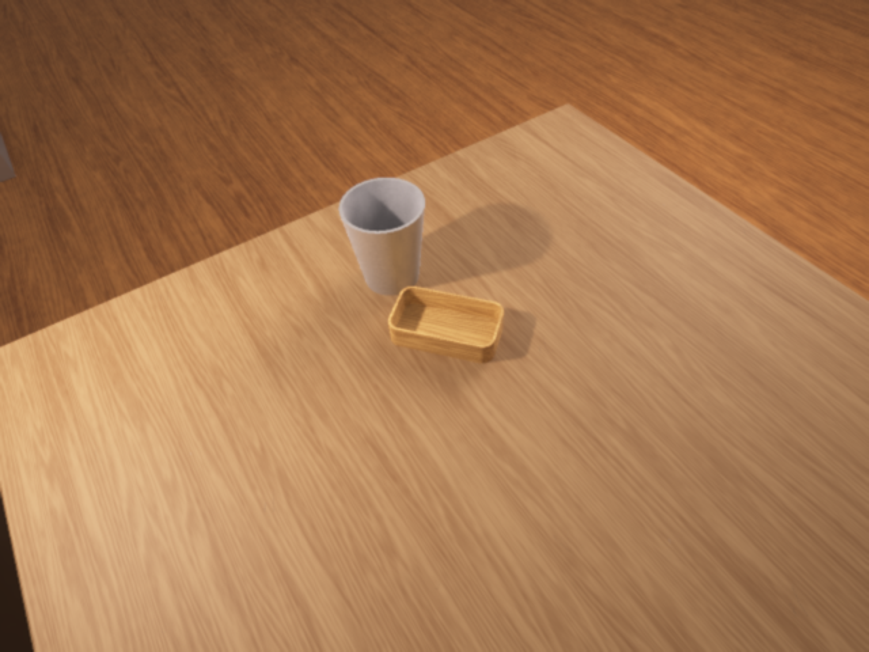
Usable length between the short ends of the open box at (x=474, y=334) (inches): 4.0
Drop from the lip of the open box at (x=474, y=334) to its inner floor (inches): 0.9
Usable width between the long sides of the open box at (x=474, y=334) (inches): 2.1
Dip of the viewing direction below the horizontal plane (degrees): 50
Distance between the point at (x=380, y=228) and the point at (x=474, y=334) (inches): 6.2
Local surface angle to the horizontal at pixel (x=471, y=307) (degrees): 88
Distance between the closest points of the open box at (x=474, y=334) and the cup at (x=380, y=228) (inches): 0.6
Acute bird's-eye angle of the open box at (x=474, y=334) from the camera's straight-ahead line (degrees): 69
